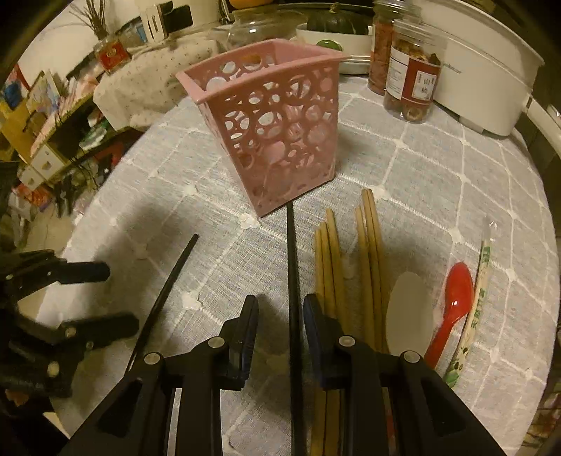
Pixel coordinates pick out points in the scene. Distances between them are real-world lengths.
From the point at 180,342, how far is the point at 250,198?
110 millimetres

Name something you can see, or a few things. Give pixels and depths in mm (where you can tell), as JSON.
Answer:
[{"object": "white cooker", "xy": [487, 70]}, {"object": "grey checked tablecloth", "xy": [421, 168], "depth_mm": 158}, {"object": "white spoon", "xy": [407, 316], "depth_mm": 108}, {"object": "red spoon", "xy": [452, 309], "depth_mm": 106}, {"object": "pink perforated basket", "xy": [274, 123], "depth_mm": 105}, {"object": "white dish", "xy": [337, 42]}]

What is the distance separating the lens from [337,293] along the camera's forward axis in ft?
0.414

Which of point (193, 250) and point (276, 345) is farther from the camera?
point (193, 250)

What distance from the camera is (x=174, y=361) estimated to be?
6.4cm

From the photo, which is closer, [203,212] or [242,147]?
[242,147]

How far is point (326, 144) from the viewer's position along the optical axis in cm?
13.5

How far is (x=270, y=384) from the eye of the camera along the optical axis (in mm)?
109

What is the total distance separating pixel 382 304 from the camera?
119mm

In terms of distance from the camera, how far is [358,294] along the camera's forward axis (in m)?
0.126

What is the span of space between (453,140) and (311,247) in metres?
0.220

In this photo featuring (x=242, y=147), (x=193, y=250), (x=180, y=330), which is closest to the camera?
(x=242, y=147)

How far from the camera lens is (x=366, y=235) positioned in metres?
0.140

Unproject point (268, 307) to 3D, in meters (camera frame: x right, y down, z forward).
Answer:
(-0.009, 0.037, 0.130)

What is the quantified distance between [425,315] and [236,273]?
12.6 centimetres

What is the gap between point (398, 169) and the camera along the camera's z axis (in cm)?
16.0

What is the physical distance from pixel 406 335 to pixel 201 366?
10.9cm

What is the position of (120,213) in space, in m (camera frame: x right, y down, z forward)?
(-0.177, -0.037, 0.186)
